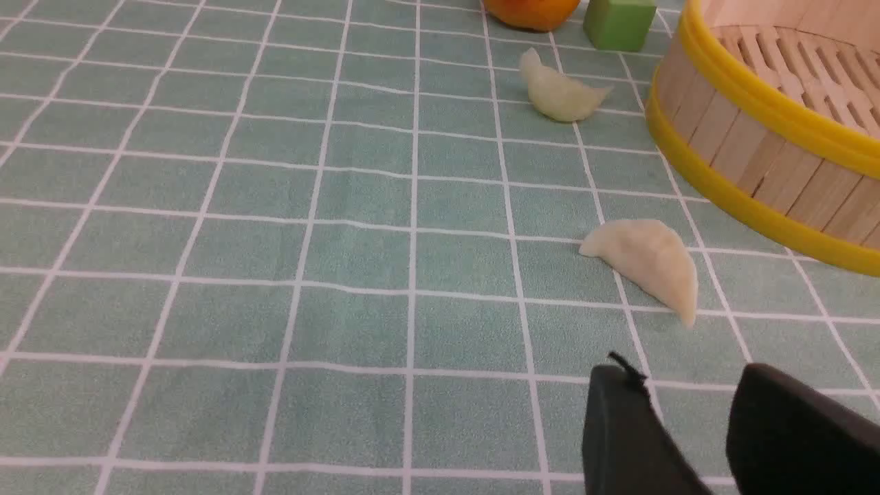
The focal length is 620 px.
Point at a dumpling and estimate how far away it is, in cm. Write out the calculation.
Location: (647, 265)
Opposite edges: (601, 224), (698, 290)
Size in the image = √((698 − 601)² + (290 − 224)²) = 117 px
True size ≈ 5.2 cm
Depth = focal length × true size / size in the image = 620 × 5.2 / 117 = 27.6 cm
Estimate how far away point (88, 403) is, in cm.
20.9
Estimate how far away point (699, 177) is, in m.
0.336
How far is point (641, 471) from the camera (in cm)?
7.8
